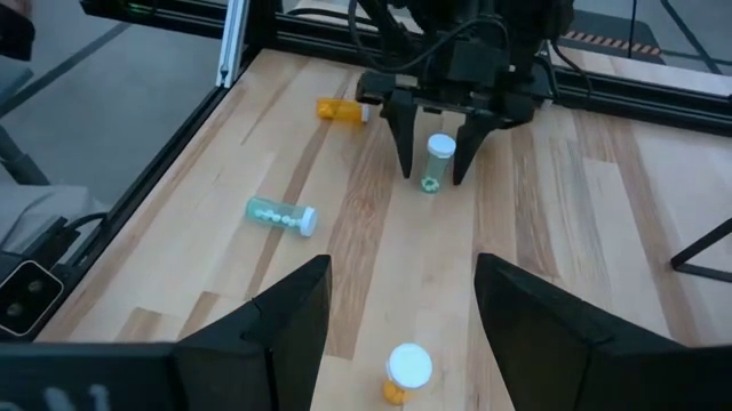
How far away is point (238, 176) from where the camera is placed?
385 mm

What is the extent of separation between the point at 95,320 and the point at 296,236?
0.548 feet

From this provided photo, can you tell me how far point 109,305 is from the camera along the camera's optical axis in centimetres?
28.9

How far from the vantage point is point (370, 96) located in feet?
1.172

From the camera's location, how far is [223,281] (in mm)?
310

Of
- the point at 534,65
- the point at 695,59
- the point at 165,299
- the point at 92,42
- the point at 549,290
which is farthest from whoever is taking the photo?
the point at 695,59

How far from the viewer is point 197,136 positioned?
1.360 feet

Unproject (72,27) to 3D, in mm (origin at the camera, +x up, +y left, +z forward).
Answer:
(986, 1641, 2012)

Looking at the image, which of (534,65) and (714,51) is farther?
(714,51)

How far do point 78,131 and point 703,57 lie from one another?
3.730m

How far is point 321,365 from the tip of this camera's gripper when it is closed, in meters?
0.201

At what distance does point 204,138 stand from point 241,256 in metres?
0.166

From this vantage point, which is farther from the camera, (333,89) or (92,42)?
(92,42)

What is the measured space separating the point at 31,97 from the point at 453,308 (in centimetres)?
214.7

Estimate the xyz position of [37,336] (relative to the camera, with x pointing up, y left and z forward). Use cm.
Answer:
(-9.6, 24.6, 27.0)

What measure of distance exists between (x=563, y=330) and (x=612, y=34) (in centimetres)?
333.5

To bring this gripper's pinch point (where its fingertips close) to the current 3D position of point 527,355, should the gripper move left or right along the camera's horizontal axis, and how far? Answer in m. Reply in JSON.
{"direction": "right", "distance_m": 0.022}

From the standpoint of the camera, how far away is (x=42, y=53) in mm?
1852

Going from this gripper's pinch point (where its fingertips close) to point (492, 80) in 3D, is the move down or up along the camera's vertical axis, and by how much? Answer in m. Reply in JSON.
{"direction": "up", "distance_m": 0.129}

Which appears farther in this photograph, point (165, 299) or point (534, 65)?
point (534, 65)

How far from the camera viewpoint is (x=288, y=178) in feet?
1.277

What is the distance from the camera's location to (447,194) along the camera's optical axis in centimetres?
39.6

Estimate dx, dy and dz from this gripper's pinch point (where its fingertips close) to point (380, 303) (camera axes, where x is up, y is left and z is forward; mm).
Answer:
(-63, 3, 203)

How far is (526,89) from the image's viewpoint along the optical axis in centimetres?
49.5

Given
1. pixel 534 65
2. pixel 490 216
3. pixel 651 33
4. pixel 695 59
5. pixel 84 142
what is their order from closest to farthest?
pixel 490 216
pixel 534 65
pixel 84 142
pixel 695 59
pixel 651 33

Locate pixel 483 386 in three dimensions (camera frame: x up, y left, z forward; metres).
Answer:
(-0.136, -0.085, 0.278)

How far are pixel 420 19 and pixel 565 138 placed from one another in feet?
0.817
